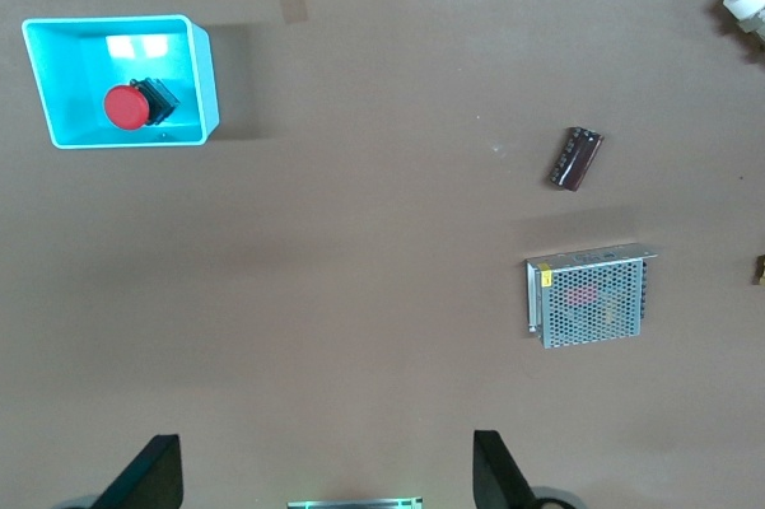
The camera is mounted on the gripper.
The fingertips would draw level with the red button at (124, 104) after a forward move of 27.9 cm.
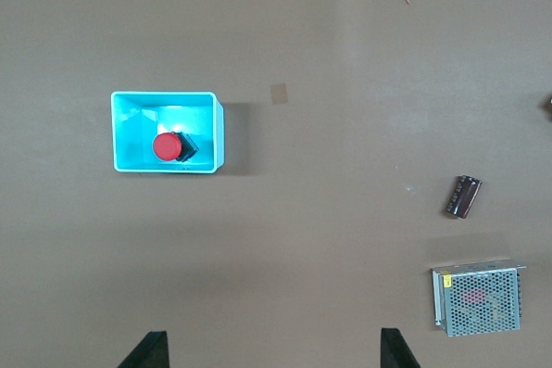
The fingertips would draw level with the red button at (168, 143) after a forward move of 32.5 cm.
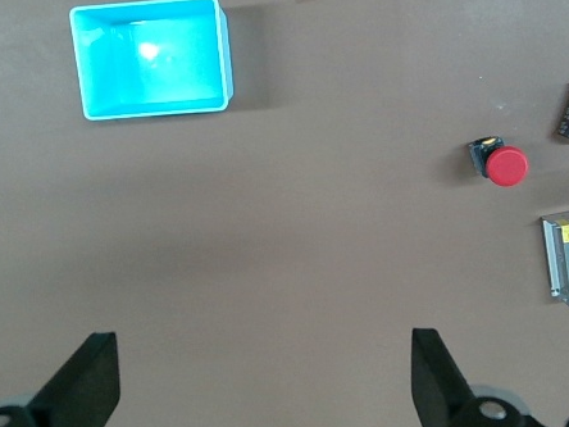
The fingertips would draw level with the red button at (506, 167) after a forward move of 30.9 cm.
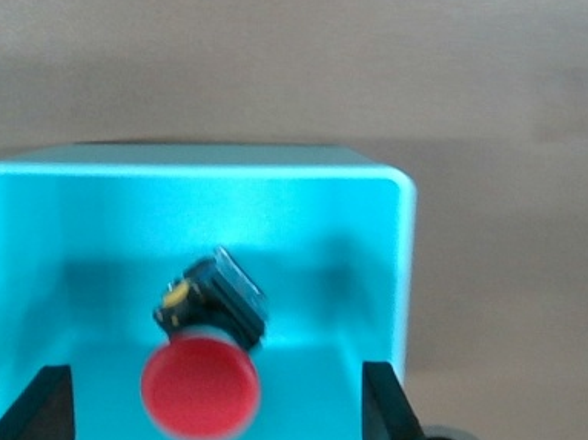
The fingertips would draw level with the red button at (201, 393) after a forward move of 2.3 cm.
